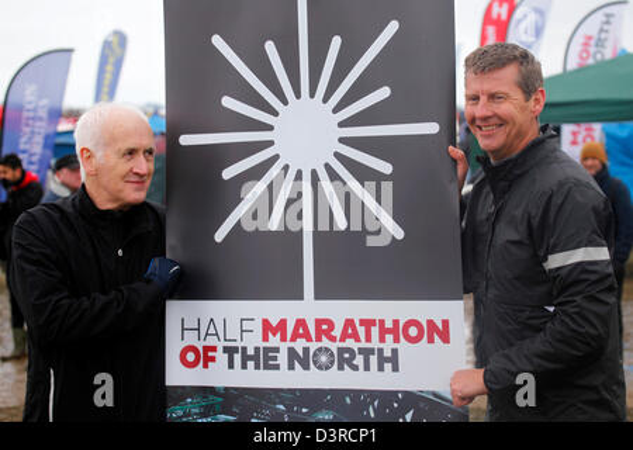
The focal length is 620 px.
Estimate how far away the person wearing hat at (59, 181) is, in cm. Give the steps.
Edge pixels: (71, 153), (59, 199)
Physical size ≈ 35.2 cm
Apparent size = √((71 - 59)² + (199 - 153)²) = 48 px
Depth = focal length × physical size / apparent size = 620 × 35.2 / 48 = 454.7 cm
